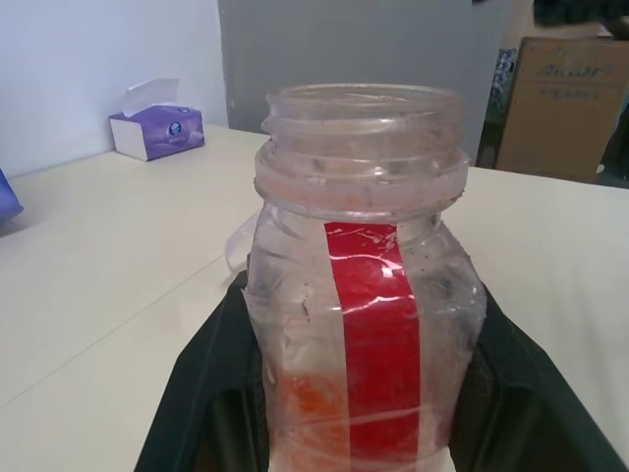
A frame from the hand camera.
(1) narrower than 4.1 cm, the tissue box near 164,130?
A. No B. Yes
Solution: A
